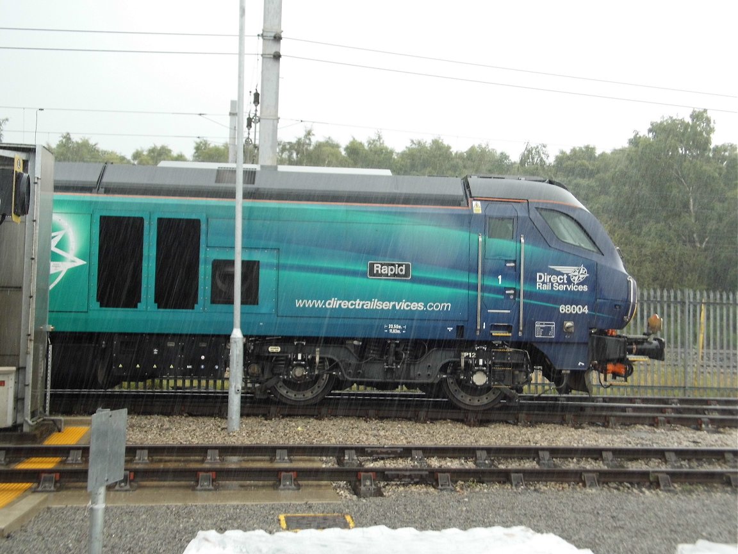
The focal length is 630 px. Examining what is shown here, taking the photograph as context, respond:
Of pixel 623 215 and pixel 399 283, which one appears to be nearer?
pixel 399 283

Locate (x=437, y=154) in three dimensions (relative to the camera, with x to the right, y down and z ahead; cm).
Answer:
(412, -741, 3778)

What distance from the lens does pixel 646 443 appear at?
8625mm

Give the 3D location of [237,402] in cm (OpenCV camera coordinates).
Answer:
(-182, 175, 870)

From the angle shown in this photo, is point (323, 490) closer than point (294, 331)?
Yes

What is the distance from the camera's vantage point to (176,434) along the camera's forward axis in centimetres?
838

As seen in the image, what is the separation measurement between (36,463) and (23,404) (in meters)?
1.07

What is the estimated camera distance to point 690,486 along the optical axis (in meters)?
6.86

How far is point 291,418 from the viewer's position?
375 inches

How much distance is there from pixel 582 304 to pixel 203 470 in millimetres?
5947

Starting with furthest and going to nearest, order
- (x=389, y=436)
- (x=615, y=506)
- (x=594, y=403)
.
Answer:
(x=594, y=403) → (x=389, y=436) → (x=615, y=506)

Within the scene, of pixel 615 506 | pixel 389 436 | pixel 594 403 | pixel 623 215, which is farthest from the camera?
pixel 623 215

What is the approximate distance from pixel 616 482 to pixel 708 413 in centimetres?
501

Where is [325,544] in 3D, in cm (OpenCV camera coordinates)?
(-33, 203, 476)

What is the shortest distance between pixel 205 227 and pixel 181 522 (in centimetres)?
494

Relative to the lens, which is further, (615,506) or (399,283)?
(399,283)

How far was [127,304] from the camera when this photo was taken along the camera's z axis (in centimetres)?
929

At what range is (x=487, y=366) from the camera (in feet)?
31.5

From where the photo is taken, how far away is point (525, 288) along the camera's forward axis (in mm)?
9438

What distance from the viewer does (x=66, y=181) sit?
9383mm

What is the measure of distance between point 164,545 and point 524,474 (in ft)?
12.6

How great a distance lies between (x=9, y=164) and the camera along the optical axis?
303 inches

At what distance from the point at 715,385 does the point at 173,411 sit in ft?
38.0
